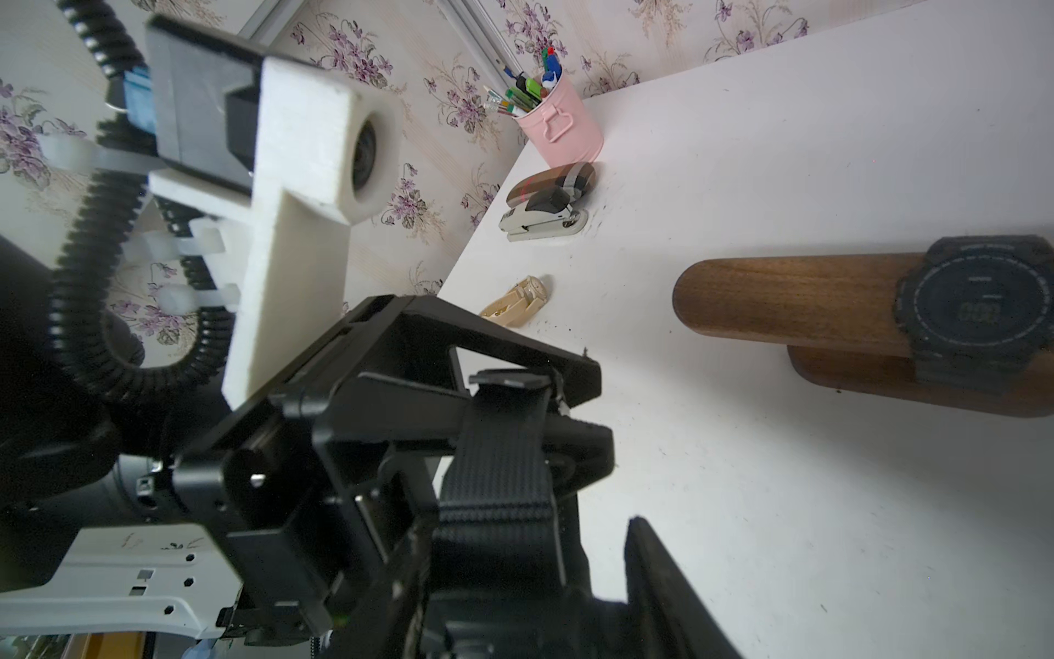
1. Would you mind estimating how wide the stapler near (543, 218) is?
6.8cm.
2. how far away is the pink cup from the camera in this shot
52.0cm.
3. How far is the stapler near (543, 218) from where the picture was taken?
52.8cm.
